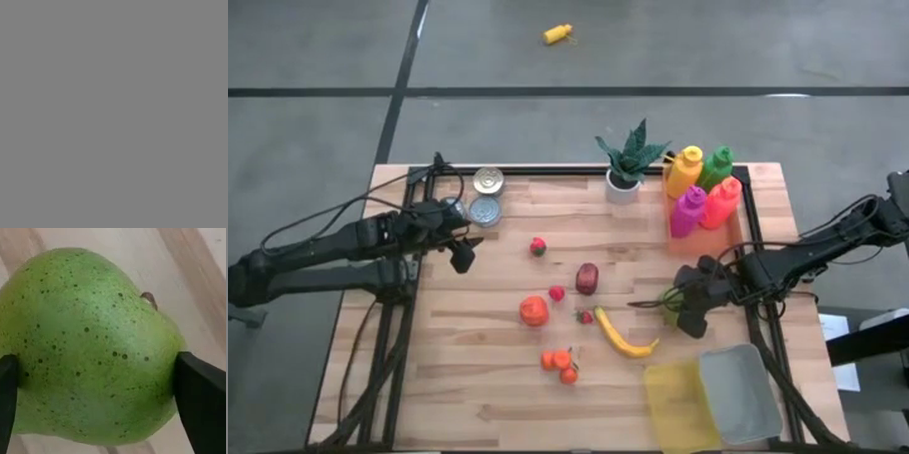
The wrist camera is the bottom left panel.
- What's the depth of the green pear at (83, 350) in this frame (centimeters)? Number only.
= 10.0
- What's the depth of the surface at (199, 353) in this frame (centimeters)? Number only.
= 17.3
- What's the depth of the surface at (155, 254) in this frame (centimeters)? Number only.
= 17.1
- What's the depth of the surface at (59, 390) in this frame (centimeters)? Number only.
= 10.3
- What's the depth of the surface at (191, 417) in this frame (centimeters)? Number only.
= 9.9
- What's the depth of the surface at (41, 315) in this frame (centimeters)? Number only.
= 10.1
